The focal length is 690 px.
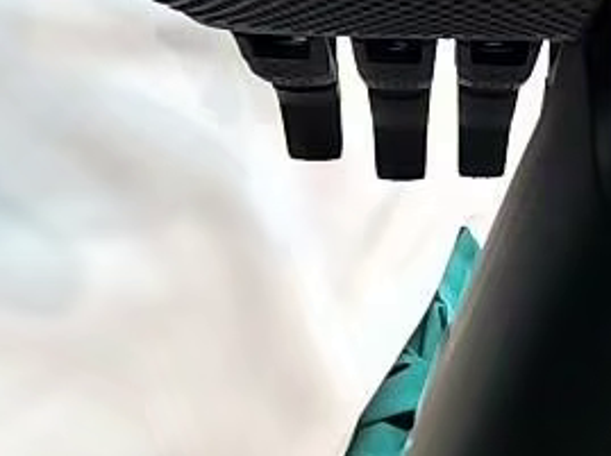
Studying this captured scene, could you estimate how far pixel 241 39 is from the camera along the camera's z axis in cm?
12.9

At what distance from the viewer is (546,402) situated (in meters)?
0.068

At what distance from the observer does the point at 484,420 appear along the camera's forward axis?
2.94 inches

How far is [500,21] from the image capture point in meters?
0.087

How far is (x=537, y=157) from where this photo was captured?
67 millimetres

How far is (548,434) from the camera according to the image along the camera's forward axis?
69 millimetres

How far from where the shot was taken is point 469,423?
3.02 inches
